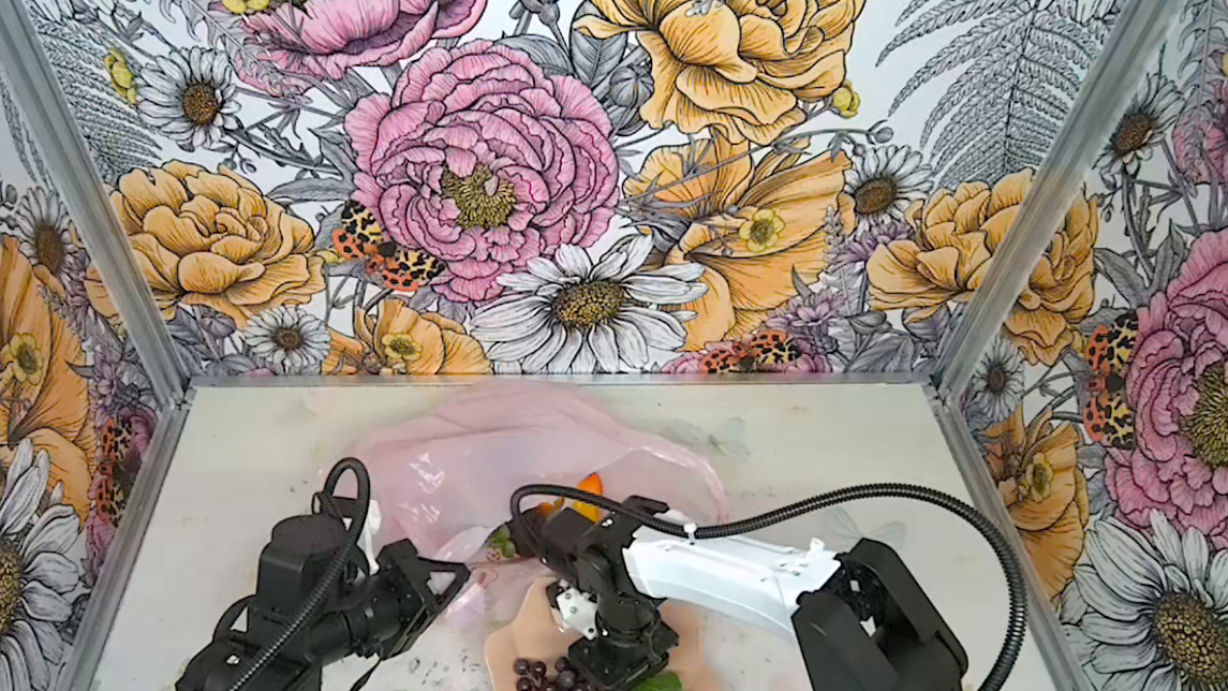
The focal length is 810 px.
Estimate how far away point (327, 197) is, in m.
1.054
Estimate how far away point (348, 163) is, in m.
1.016
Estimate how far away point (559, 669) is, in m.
0.889
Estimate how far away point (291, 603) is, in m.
0.599
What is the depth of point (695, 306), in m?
1.188
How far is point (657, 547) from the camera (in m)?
0.666
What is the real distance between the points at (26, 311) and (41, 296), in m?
0.039
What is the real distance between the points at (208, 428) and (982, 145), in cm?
110.7
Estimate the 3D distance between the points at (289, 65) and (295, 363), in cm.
46.3
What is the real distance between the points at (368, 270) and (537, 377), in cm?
31.3
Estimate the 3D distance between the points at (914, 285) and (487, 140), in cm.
63.9
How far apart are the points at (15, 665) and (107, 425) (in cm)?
34.0
